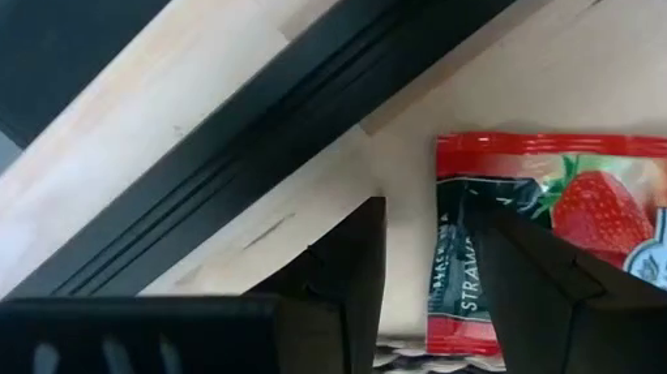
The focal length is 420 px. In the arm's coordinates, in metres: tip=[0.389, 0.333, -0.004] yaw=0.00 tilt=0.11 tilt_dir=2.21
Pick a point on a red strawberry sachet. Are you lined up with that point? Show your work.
Red strawberry sachet: pixel (601, 236)
Where the gripper would land: (432, 217)
Offset right in the image ~ 0.036 m
Offset up in the image ~ 0.002 m
Image right, in the arm's axes = (cos(yaw), sin(yaw)) = (cos(0.00), sin(0.00)) = (1.000, 0.000)
Image up, in the arm's axes = (-sin(yaw), cos(yaw)) = (0.000, 1.000)
Move = offset right * image right + offset up * image up = 0.036 * (1.000, 0.000) + 0.002 * (0.000, 1.000) = (0.036, 0.002) m
Goal = tip + move = (0.389, 0.333) + (0.036, 0.002) = (0.425, 0.335) m
Length of the move = sqrt(0.036**2 + 0.002**2) = 0.036 m
Lined up (within 0.02 m)? 0.036 >= 0.02, so no
